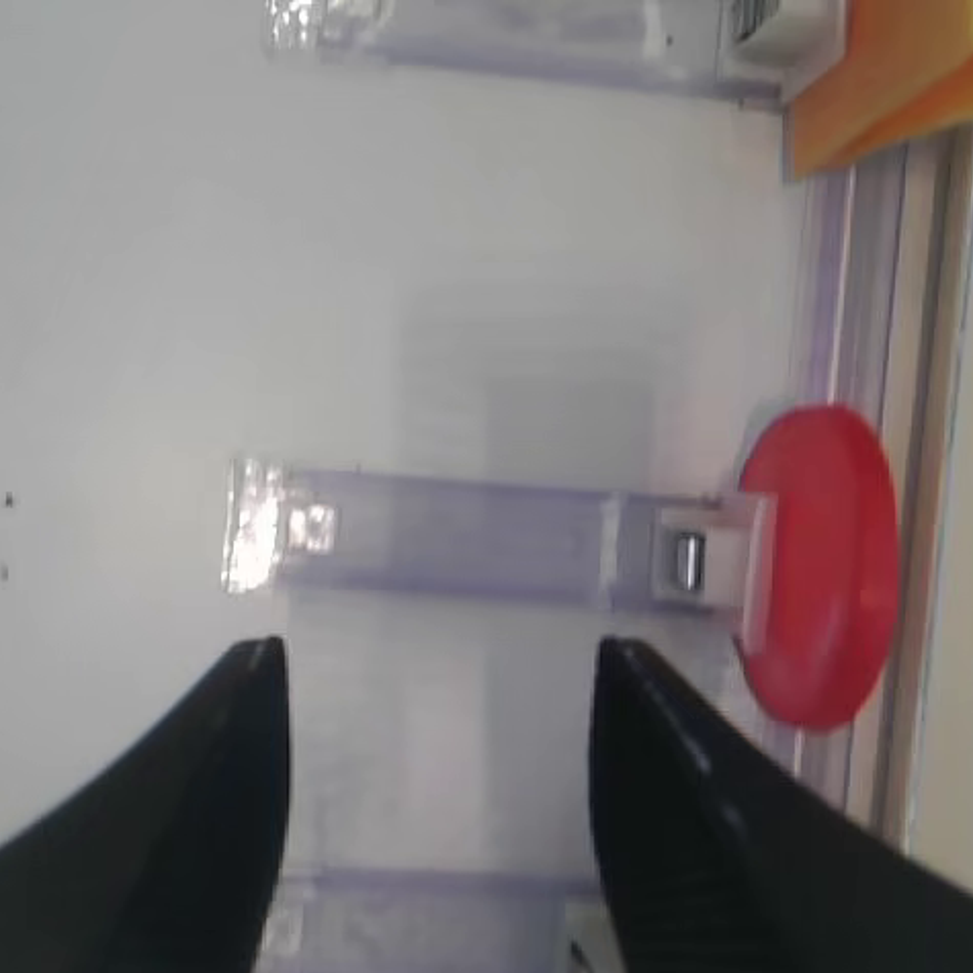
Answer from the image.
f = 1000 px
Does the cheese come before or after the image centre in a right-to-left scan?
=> Before.
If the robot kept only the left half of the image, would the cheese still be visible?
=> No.
